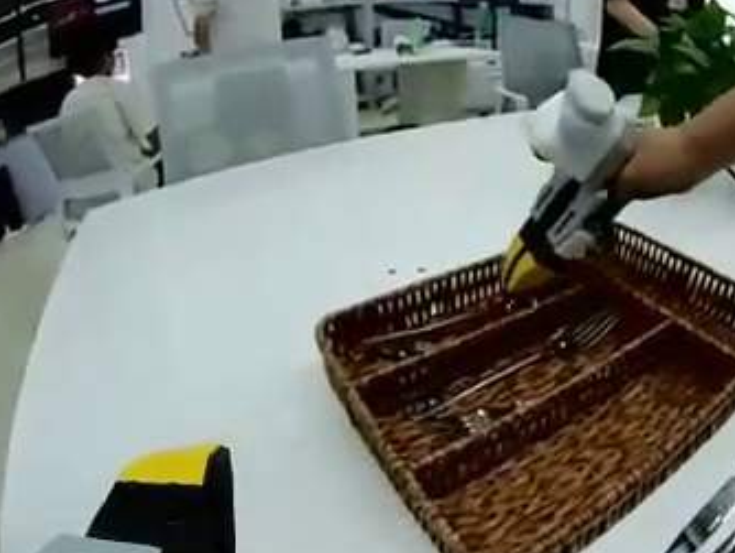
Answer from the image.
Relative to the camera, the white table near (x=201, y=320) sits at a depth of 49.0 cm.
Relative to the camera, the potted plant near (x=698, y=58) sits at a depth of 49.9 cm.
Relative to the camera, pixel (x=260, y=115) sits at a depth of 98.6 cm.
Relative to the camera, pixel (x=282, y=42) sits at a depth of 96.2 cm.
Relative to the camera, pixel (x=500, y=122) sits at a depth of 107.3 cm.
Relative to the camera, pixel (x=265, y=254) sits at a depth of 60.3 cm.
